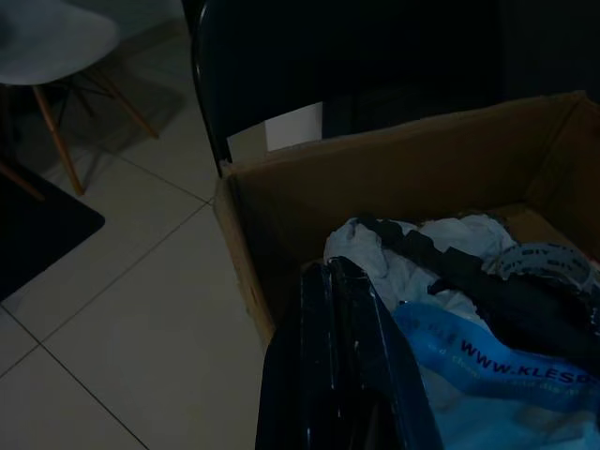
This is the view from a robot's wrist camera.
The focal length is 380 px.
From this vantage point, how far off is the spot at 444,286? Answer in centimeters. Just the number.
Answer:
34.3
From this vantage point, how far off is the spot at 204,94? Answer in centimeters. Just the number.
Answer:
44.0
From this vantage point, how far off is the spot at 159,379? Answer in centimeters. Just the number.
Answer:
82.7
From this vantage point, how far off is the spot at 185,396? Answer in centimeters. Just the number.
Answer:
80.2
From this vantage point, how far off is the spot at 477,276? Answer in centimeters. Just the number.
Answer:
31.6
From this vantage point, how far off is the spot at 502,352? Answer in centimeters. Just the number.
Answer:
27.6
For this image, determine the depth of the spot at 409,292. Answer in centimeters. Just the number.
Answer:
36.1
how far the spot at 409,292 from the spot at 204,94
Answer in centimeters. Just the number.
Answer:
31.2
